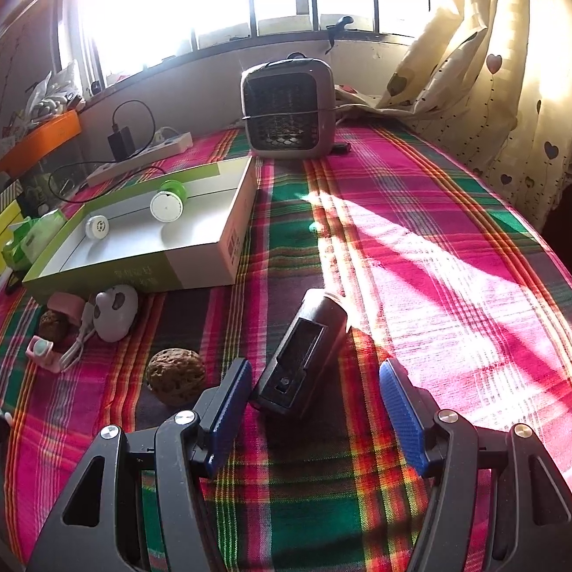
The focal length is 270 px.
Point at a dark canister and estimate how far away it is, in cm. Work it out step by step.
Pixel: (300, 352)
Edges: (280, 342), (327, 368)
Size in the image = √((327 − 280)² + (368 − 342)²) = 54 px
Real size ≈ 2.3 cm
Depth = focal length × real size ÷ size in the image = 270 × 2.3 ÷ 54 = 11.5 cm
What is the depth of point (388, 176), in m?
0.270
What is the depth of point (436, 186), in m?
0.255
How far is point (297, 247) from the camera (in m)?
0.193
